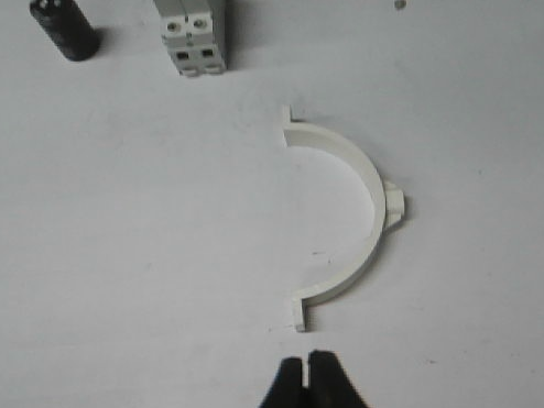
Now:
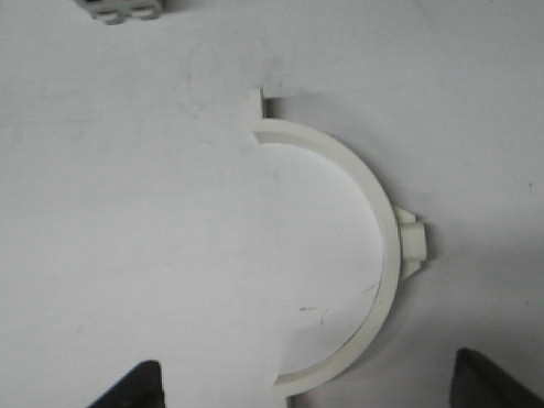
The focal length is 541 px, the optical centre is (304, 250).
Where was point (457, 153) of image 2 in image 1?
[425, 151]
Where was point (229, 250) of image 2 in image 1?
[263, 214]
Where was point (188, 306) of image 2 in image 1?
[231, 251]
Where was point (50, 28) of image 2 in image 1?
[151, 80]
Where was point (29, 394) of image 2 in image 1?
[106, 313]
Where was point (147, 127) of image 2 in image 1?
[210, 137]
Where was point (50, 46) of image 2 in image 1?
[149, 90]
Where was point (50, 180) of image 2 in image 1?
[140, 170]
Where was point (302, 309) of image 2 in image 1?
[314, 253]
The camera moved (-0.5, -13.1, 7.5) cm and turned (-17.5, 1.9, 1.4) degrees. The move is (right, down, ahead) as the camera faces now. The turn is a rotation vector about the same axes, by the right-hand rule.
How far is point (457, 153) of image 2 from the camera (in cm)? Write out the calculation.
Same point in image 1: (425, 151)
Lens distortion: small
Without the rotation = (425, 151) rotated by (17.5, -1.9, -1.4) degrees = (414, -38)
Parallax in y = -38 - 153 = -191 px
Pixels from centre = -38 - 250 = -288 px
Depth = (focal length · move down - pixels from centre · move ahead) / parallax = (541 · (-13.1) - (-288) · 7.5) / (-191) = (-7087.1 - (-2160)) / (-191) = -4927.1 / (-191) = 25.8 cm
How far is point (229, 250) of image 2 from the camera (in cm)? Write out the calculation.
Same point in image 1: (263, 214)
Lens distortion: small
Without the rotation = (263, 214) rotated by (17.5, -1.9, -1.4) degrees = (238, 40)
Parallax in y = 40 - 250 = -210 px
Pixels from centre = 40 - 250 = -210 px
Depth = (focal length · move down - pixels from centre · move ahead) / parallax = (541 · (-13.1) - (-210) · 7.5) / (-210) = (-7087.1 - (-1575)) / (-210) = -5512.1 / (-210) = 26.2 cm
